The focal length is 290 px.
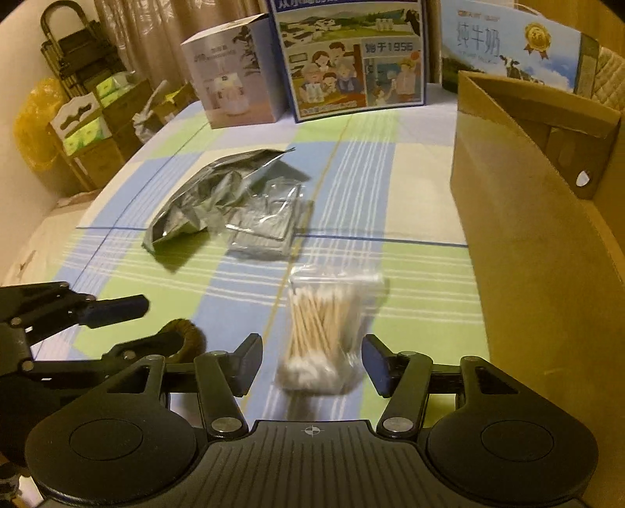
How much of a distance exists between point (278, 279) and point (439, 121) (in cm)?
34.6

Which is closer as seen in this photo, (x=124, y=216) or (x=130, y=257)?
(x=130, y=257)

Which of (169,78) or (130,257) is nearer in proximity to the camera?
(130,257)

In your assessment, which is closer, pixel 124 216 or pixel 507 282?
pixel 507 282

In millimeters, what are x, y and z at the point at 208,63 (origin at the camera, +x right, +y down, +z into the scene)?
(-166, -333, 362)

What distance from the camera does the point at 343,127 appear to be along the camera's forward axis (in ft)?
1.29

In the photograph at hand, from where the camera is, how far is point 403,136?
0.35m

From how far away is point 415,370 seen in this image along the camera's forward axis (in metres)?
0.09

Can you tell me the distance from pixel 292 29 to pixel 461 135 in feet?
0.92

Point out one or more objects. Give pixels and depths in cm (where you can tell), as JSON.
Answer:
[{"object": "yellow bag", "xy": [35, 125]}, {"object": "open cardboard box", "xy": [538, 234], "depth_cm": 10.4}]

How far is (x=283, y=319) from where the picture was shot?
0.722ft

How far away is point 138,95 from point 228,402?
1.42 m

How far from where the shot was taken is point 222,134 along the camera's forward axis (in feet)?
1.49

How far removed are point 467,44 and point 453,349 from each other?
50.8 centimetres

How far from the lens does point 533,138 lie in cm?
20.1

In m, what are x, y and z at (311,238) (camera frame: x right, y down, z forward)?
(0.000, -0.030, 0.268)

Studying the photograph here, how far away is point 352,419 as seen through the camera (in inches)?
6.52

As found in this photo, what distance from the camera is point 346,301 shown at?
179 mm
